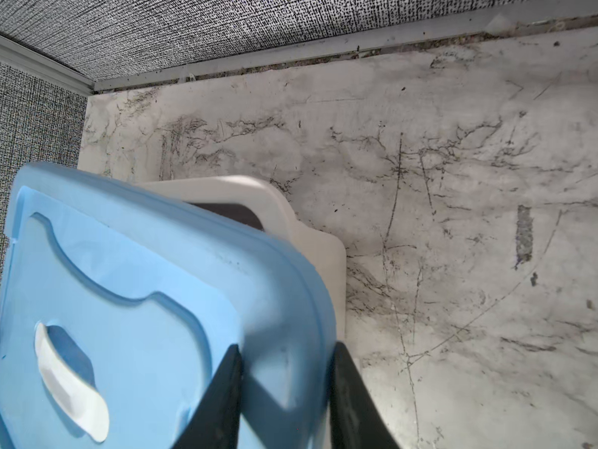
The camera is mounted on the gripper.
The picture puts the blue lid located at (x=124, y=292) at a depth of 13 centimetres.
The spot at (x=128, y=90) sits 48 centimetres from the camera.
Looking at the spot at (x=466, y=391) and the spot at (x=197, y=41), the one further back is the spot at (x=197, y=41).
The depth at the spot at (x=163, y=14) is 33 centimetres.
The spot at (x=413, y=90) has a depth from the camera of 25 centimetres.
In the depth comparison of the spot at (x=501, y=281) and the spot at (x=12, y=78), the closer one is the spot at (x=501, y=281).
